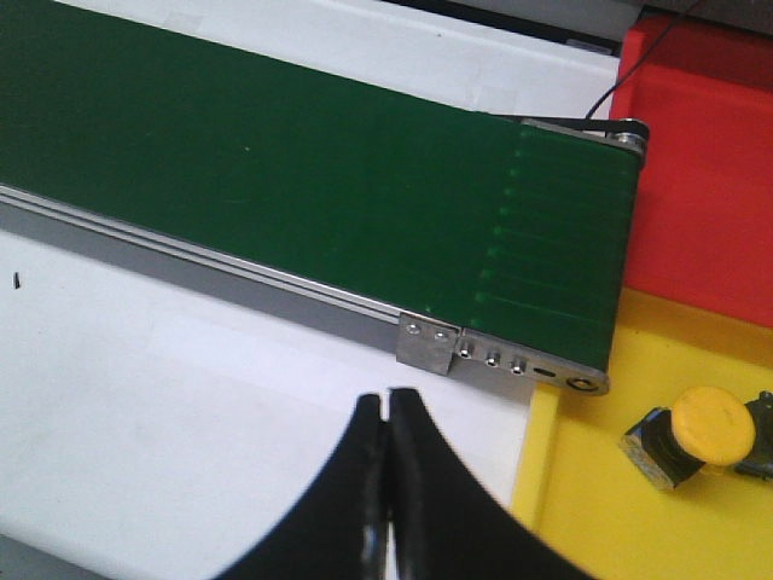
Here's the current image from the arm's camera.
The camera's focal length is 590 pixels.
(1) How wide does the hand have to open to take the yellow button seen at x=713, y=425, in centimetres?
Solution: Best guess: 3.7 cm.
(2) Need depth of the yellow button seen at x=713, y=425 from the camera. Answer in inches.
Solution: It's 11.3 in away.
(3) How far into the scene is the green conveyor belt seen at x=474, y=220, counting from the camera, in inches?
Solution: I'd estimate 13.8 in.
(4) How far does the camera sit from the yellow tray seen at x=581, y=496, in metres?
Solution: Around 0.343 m.
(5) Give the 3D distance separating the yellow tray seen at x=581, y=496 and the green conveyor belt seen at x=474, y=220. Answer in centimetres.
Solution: 17.0 cm or so.
